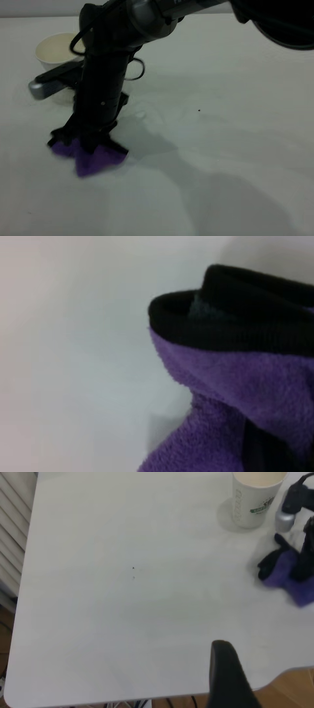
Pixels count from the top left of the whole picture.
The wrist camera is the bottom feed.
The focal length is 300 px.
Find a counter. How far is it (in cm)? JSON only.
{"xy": [123, 619], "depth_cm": 50.9}
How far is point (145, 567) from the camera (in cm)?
55.3
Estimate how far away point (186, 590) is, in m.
0.524
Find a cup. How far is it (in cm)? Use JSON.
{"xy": [255, 496], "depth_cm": 47.5}
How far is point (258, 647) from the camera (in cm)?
46.8
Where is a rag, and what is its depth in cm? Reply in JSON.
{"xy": [289, 575], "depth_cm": 47.5}
